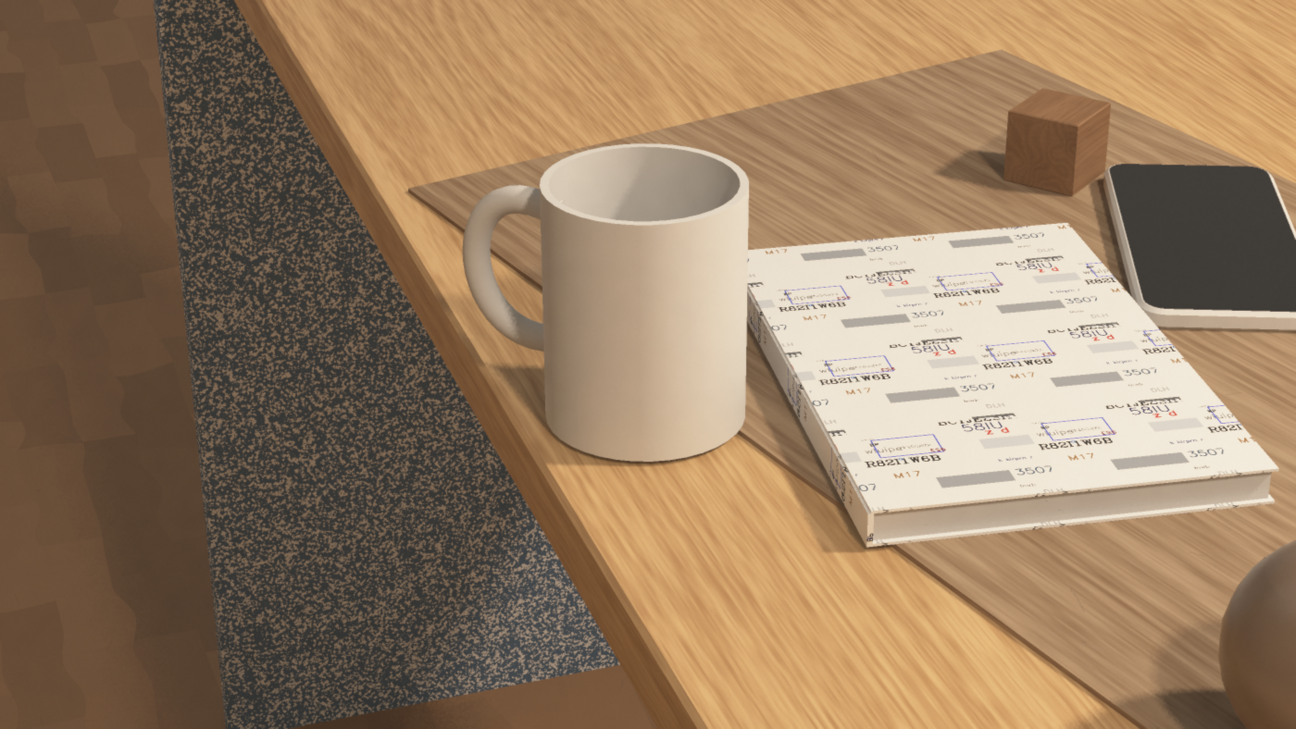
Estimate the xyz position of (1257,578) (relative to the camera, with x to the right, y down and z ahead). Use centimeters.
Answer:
(16.7, 5.9, 67.7)

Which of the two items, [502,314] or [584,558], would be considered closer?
[584,558]

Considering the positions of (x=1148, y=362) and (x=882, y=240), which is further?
(x=882, y=240)

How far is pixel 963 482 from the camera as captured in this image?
0.808 meters

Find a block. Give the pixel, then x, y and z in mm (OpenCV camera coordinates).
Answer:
(1056, 142), at (172, -94, 1045)

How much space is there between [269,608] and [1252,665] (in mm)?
1282

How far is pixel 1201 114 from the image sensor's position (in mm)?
1142

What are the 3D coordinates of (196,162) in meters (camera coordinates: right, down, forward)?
(-0.308, -0.138, 1.691)

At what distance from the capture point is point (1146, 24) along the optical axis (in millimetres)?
1253

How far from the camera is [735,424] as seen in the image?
864 millimetres

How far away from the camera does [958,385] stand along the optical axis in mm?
869

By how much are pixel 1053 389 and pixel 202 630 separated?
1296 mm

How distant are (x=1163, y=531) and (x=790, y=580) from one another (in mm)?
125

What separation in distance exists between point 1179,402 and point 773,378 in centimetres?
14.6

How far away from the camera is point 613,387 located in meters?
0.838

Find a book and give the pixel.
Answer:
[991,387]

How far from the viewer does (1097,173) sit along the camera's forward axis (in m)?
1.068

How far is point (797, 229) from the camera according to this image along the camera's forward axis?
1.022 meters
